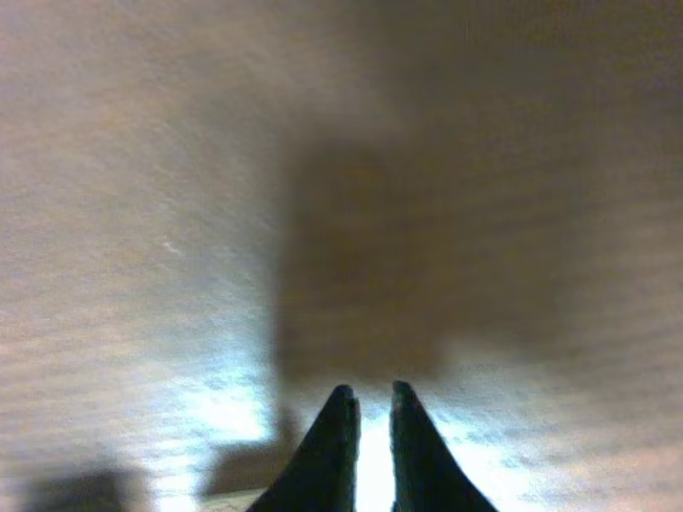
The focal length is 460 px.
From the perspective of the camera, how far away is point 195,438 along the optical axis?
121 mm

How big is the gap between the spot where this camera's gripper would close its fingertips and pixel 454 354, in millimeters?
31

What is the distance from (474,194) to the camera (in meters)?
0.11

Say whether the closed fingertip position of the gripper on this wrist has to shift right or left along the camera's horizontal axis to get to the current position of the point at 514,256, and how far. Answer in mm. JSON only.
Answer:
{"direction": "right", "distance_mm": 37}

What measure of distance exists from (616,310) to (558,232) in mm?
24

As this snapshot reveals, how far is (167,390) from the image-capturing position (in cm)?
12.0

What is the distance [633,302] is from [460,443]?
55mm

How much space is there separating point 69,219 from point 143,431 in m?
0.06

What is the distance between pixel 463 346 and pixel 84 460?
10.3 cm

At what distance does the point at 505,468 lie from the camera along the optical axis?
114 millimetres

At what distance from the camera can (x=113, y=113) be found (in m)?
0.12

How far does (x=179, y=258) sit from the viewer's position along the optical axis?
117mm

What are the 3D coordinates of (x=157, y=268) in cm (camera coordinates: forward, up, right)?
(11.8, -0.3, -4.6)

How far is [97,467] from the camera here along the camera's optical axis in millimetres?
124

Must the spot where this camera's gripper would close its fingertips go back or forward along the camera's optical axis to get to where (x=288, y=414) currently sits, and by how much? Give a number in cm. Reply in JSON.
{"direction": "forward", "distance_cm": 2.3}

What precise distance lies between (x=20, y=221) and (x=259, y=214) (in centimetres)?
6.2

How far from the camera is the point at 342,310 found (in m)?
0.12

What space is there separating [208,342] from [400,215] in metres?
0.06

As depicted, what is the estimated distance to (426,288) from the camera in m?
0.11

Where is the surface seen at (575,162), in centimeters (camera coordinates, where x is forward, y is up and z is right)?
(10.7, 2.2, 5.6)

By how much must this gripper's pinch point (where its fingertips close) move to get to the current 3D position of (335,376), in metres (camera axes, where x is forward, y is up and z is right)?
(0.021, 0.004, -0.006)

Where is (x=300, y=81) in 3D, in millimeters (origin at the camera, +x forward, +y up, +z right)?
(112, 42, -10)
